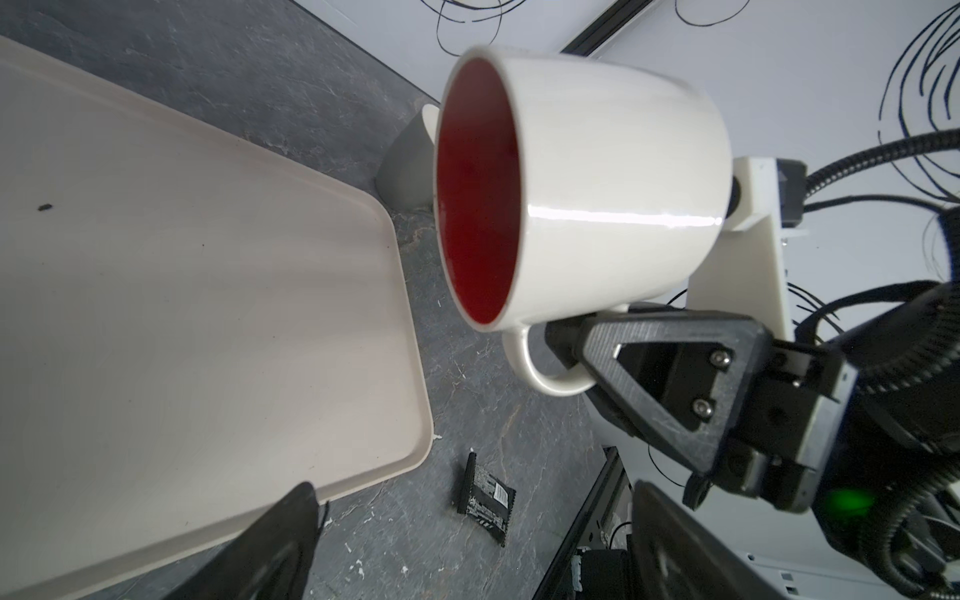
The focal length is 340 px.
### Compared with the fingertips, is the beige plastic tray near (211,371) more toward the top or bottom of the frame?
The beige plastic tray near (211,371) is closer to the top edge than the fingertips.

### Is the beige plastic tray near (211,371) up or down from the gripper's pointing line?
Move the gripper down.

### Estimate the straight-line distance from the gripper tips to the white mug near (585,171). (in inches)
3.5in.

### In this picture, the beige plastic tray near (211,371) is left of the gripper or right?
I'd say left.

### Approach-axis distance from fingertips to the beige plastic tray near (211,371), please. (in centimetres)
11.2cm ahead.

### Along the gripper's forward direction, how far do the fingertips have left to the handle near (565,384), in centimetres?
That'd be 4.6cm.

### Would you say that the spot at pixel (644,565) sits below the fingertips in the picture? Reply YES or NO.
YES.

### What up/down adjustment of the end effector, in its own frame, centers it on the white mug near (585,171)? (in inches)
Shift 3.1in up.

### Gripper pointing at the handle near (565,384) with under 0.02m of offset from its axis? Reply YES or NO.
NO.

